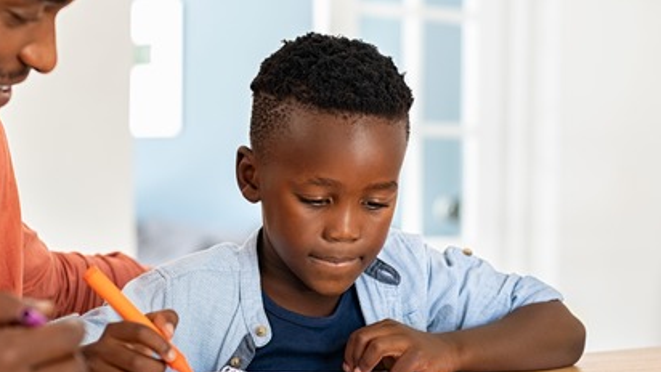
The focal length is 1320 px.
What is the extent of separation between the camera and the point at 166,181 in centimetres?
667

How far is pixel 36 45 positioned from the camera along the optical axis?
1.09 metres

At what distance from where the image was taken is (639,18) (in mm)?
3948

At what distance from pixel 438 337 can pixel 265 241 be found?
0.86ft

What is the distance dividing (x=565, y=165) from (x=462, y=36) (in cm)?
47

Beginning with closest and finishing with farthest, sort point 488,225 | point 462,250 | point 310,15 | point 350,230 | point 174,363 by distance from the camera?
point 174,363, point 350,230, point 462,250, point 488,225, point 310,15

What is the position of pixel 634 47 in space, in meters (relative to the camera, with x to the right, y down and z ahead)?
(0.90, -0.41, 3.95)

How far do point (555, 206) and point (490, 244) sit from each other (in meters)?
0.22

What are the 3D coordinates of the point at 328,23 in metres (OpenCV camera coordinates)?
(-0.01, -0.42, 3.44)

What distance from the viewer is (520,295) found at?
163 cm

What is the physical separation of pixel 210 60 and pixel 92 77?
3641 mm

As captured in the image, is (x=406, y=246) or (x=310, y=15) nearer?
(x=406, y=246)

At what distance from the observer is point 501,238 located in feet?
12.7

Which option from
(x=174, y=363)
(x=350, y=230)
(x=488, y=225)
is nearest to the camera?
(x=174, y=363)

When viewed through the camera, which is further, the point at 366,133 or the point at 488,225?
the point at 488,225

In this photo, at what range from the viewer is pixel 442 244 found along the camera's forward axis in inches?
151

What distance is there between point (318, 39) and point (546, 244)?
230 centimetres

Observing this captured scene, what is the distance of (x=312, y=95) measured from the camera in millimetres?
1527

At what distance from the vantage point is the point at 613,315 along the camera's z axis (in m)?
3.95

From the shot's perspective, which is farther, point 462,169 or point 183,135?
point 183,135

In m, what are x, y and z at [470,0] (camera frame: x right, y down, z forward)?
(0.40, -0.53, 3.79)

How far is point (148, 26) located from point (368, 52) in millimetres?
5223

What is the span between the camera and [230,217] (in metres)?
6.40
